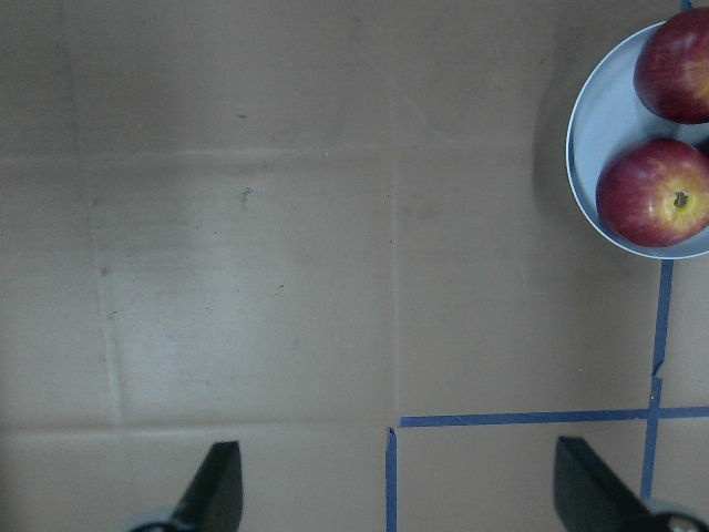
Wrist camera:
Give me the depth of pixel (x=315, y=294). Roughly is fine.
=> 44 centimetres
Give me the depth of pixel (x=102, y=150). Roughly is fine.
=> 41 centimetres
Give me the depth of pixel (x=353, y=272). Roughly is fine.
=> 43 centimetres
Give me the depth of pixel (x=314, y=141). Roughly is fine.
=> 41 centimetres
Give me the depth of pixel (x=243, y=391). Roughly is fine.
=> 45 centimetres
